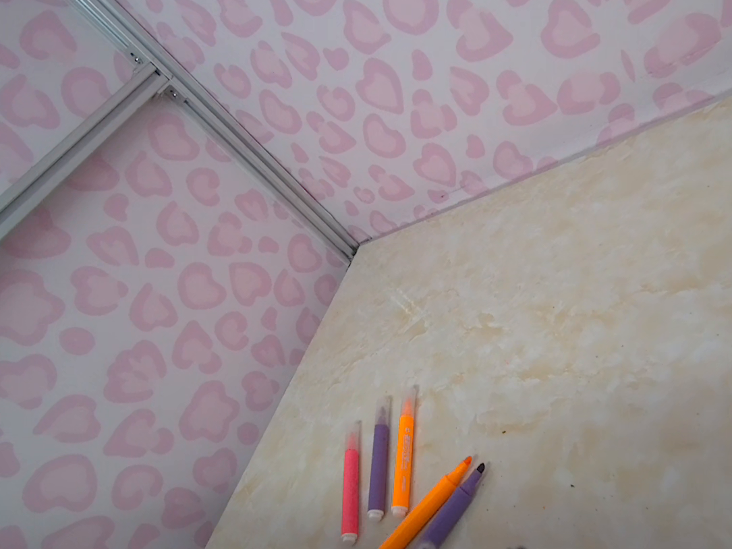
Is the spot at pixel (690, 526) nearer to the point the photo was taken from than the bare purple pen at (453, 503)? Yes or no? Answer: Yes
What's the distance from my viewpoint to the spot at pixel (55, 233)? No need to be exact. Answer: 71 centimeters
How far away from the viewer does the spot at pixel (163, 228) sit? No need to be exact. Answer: 79 centimeters
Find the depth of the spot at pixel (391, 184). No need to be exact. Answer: 79 centimeters
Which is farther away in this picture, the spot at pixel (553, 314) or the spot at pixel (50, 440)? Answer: The spot at pixel (50, 440)
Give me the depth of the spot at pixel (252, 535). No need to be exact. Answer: 57 centimeters
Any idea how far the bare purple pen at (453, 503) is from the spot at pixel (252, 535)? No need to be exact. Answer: 32 centimeters
